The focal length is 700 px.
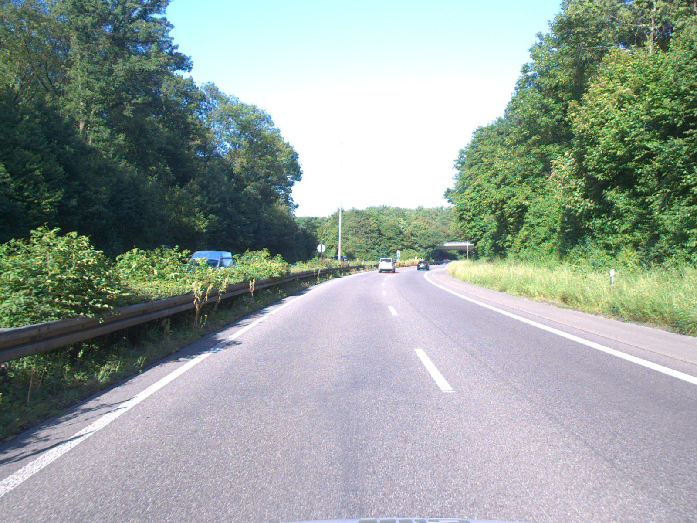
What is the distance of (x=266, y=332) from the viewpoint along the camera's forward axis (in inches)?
592

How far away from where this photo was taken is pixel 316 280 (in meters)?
45.4

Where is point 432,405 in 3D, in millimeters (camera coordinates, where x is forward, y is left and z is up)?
(7649, -922, -1499)

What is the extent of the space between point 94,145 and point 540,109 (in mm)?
38731

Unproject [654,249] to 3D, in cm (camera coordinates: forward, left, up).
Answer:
(2775, -1228, 45)

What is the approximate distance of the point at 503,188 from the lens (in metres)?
56.1

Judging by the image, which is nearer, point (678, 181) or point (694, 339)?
point (694, 339)

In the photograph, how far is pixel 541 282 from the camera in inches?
1271

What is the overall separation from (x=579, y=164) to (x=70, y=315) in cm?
2953

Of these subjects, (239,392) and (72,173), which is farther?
(72,173)

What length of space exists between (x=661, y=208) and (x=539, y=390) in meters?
20.6

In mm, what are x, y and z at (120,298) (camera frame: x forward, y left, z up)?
(9475, 3023, -465)

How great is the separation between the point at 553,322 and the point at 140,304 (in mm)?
11456

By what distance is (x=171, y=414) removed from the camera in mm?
6998

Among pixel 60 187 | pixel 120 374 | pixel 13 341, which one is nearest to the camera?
pixel 13 341

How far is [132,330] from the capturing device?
40.0 feet

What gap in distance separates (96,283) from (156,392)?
208 cm

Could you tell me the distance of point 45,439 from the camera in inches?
238

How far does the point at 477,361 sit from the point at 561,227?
34745mm

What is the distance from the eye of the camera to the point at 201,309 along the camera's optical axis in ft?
47.8

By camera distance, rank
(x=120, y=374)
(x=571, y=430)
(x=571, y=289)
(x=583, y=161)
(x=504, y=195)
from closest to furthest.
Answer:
(x=571, y=430)
(x=120, y=374)
(x=571, y=289)
(x=583, y=161)
(x=504, y=195)

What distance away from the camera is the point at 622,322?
19.4m
